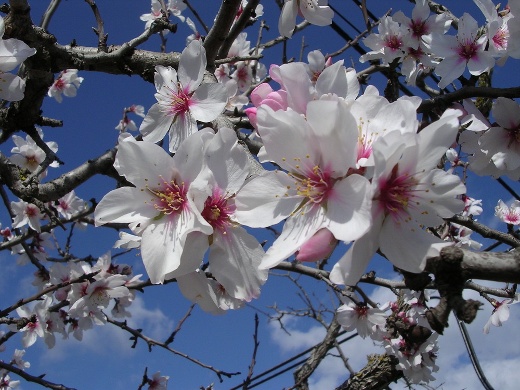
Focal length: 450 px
Of the pink flower center at (398,194) and pixel (206,92), the one sitting further away is pixel (206,92).
Of pixel (158,178) and the almond blossom at (406,200), the one sitting further away is pixel (158,178).
Of pixel (349,205) and the pink blossom at (182,99), the one sitting further away is the pink blossom at (182,99).
From the viewpoint of this photo, pixel (334,88) is 5.0 in away.
